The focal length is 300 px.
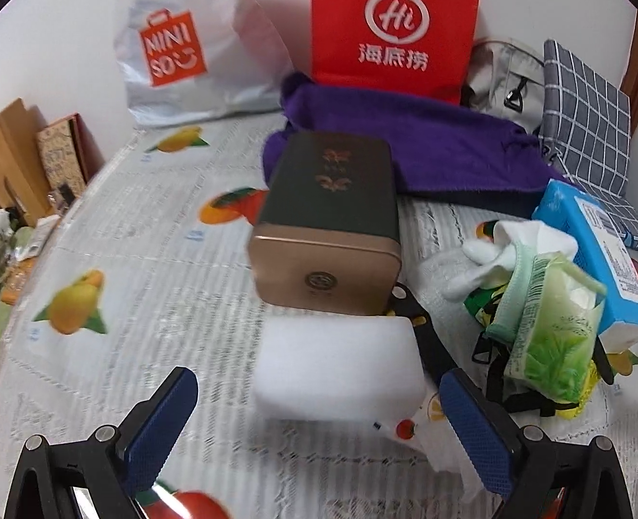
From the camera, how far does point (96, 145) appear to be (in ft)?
1.774

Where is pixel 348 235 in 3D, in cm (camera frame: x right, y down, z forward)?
(1.4, -1.2, 14.5)

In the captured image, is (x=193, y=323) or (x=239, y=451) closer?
(x=239, y=451)

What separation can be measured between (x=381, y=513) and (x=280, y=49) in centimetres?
48.9

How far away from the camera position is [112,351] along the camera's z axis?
0.523ft

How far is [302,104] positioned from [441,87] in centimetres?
21.2

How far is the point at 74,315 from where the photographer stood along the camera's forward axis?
0.567 ft

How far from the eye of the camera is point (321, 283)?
0.539 feet

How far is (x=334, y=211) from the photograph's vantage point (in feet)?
0.507

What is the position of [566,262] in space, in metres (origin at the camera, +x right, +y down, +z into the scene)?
(0.139, -0.002, 0.123)

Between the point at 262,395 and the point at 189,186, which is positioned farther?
the point at 189,186

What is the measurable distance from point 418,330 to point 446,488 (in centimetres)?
10.1

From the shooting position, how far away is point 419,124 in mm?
370

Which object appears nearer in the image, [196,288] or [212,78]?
[196,288]

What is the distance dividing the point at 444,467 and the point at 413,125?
1.284 ft

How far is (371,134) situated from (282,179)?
0.210 meters

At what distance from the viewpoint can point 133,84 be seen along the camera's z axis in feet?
0.982

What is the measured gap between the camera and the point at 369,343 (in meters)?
0.138

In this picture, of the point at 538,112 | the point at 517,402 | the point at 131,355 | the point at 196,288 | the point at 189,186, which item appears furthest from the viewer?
the point at 538,112

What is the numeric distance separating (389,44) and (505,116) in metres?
0.211

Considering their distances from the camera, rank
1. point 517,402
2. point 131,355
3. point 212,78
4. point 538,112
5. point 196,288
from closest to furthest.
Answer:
point 517,402, point 131,355, point 196,288, point 212,78, point 538,112

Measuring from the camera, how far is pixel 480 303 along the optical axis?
0.178m

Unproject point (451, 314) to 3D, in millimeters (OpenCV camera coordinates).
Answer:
(92, 37, 188)
